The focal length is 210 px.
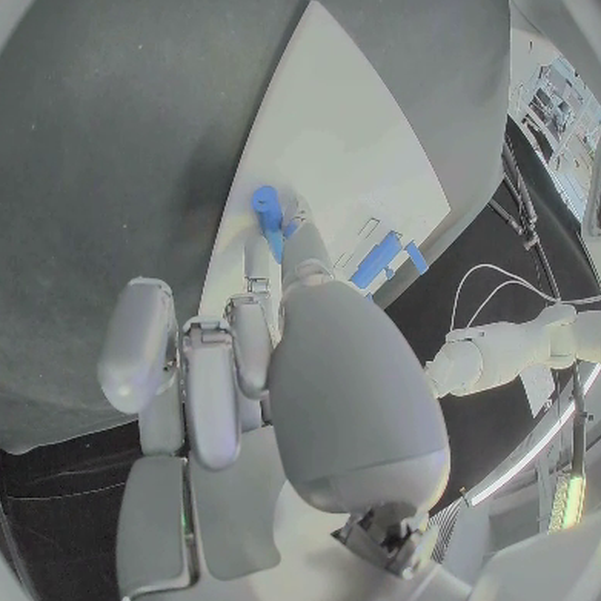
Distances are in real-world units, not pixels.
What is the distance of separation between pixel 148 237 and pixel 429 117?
0.202 meters

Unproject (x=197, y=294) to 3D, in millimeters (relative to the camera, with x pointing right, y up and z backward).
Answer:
(-77, 4, -144)

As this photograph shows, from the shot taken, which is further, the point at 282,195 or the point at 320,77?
the point at 282,195

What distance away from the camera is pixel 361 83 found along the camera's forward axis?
80mm

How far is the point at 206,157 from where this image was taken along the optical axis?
7.9cm

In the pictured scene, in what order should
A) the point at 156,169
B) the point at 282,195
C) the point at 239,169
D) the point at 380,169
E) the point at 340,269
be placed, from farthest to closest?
1. the point at 340,269
2. the point at 380,169
3. the point at 282,195
4. the point at 239,169
5. the point at 156,169

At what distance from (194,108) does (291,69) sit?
40mm

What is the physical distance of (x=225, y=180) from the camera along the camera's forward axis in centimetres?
9.4

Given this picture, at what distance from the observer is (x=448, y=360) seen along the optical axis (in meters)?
0.333

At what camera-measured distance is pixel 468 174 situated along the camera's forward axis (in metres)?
0.238

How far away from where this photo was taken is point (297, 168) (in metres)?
0.104

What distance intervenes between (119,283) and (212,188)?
0.073 metres

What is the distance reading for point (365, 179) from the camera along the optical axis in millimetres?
137

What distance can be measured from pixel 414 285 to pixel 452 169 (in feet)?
1.996

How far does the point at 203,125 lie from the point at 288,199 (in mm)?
61

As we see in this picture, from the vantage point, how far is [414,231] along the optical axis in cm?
27.1

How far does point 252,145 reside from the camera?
0.268ft

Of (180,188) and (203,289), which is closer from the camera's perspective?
(180,188)

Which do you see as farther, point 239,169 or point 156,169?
point 239,169

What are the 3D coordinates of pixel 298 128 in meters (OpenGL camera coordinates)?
(0.000, 0.066, -0.086)

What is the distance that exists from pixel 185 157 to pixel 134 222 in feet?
0.118

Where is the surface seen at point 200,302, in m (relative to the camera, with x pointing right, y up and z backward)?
(-0.078, -0.001, -0.150)

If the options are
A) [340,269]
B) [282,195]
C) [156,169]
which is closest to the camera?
[156,169]
